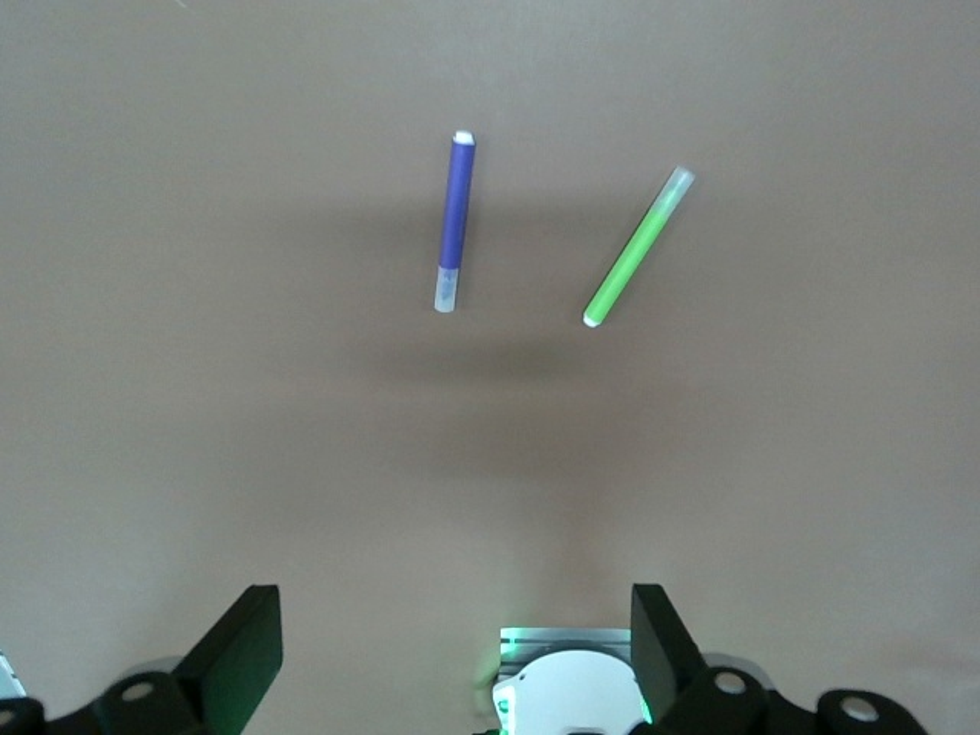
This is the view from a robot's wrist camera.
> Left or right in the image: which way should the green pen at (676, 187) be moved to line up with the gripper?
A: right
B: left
B
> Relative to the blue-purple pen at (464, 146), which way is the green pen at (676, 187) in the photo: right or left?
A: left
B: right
B
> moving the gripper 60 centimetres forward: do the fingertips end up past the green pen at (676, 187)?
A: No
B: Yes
B
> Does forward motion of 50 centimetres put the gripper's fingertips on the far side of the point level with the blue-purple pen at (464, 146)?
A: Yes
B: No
A
